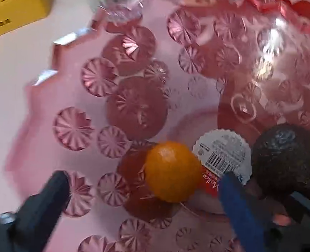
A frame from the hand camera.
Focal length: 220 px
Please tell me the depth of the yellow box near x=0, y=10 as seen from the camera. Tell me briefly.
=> Approximately 212 millimetres.
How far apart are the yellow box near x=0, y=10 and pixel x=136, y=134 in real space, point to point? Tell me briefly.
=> It's about 254 millimetres.
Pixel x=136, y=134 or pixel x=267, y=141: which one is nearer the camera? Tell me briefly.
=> The nearer one is pixel x=267, y=141.
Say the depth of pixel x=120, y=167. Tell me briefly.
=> About 156 millimetres.
